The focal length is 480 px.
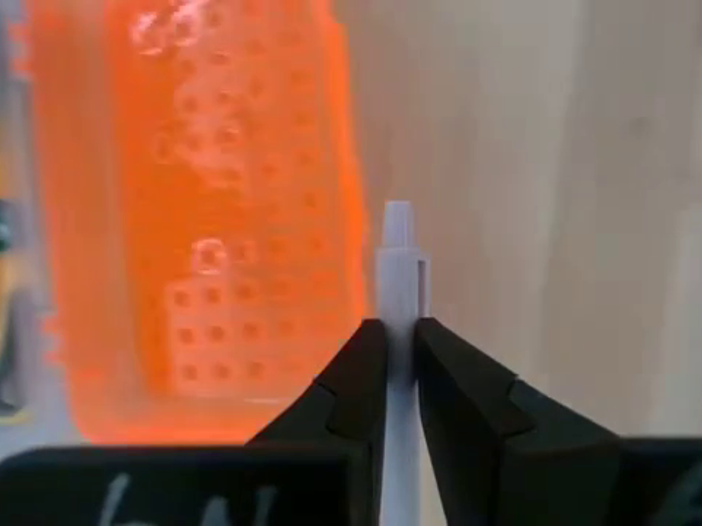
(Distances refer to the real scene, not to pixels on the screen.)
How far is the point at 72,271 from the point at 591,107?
0.810 feet

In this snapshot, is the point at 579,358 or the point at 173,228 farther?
the point at 173,228

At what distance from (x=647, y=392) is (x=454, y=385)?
15.7 cm

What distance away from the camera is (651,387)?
0.191 metres

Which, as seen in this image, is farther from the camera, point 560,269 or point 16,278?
point 16,278

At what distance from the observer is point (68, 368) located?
9.14 inches

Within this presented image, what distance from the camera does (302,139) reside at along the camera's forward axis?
0.697 ft

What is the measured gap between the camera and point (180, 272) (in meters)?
0.223

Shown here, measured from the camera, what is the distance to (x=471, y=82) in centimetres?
20.4

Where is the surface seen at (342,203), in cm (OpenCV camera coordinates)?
(-0.3, -2.6, 21.0)

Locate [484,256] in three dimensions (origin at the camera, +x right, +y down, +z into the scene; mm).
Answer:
(57, -3, 203)

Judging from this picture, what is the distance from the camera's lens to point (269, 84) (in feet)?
0.705

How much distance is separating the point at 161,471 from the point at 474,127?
196 millimetres

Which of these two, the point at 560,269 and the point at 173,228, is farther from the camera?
the point at 173,228

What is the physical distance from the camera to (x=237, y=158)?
218 mm

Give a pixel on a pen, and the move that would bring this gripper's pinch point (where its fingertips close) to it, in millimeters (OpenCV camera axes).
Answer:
[397, 263], offset (-2, -19, -3)

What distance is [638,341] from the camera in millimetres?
192

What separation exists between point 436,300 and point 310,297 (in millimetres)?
55
